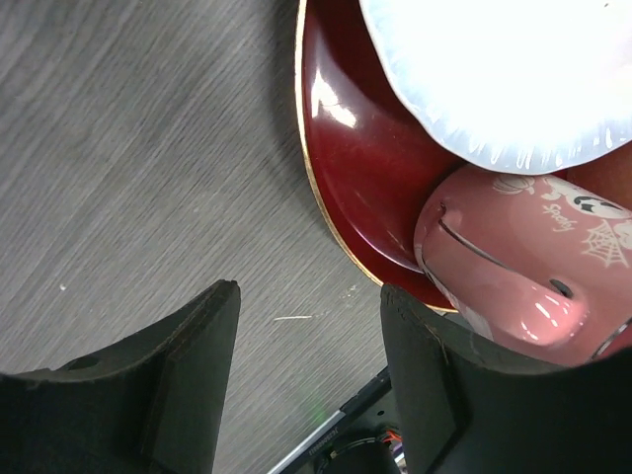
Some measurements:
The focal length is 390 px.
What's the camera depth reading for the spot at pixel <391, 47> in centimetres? ~13.5 cm.
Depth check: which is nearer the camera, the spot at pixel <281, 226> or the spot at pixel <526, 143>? The spot at pixel <526, 143>.
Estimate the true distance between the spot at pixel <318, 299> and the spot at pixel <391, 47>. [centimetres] ~15.1 cm.
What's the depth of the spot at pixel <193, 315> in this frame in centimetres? ~10.3 cm.
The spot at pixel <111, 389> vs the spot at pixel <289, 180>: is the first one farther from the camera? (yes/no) No.
